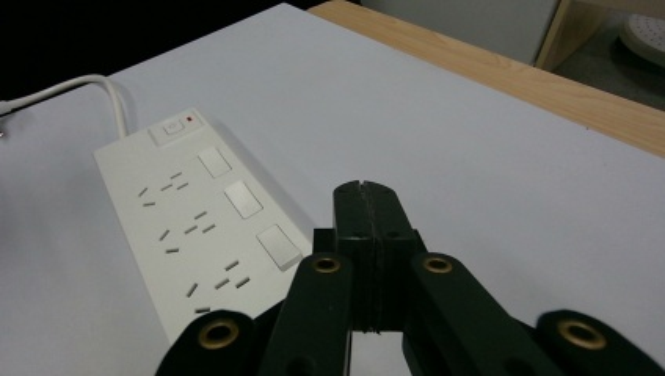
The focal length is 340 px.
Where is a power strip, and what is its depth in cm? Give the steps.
Location: (218, 242)
Endpoints: (134, 250), (268, 192)
Size in pixels = √((268 − 134)² + (250 − 192)²) = 146 px
Real size ≈ 8.4 cm
Depth = focal length × real size ÷ size in pixels = 340 × 8.4 ÷ 146 = 19.6 cm
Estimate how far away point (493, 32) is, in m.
1.263
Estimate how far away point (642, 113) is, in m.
0.305
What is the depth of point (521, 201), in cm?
22.8
